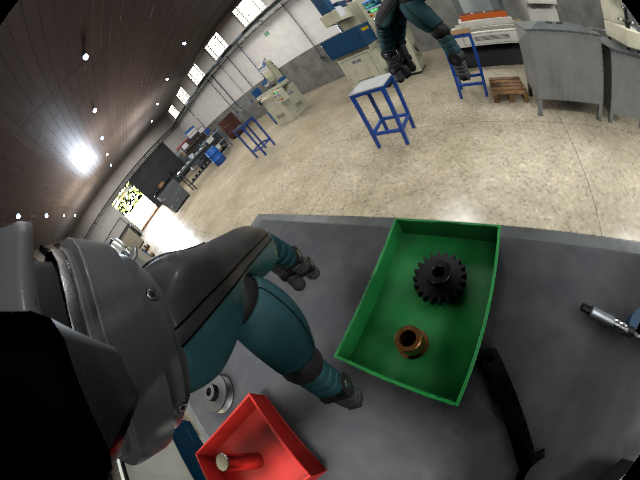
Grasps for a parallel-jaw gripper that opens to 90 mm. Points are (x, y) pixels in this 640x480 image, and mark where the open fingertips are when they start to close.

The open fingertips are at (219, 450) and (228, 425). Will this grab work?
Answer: No

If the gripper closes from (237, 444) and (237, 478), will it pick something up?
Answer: Yes

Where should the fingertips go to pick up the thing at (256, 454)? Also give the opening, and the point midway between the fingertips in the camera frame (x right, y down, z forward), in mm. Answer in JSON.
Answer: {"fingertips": [[236, 447], [242, 476]], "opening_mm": 50, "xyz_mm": [-116, 319, 210]}

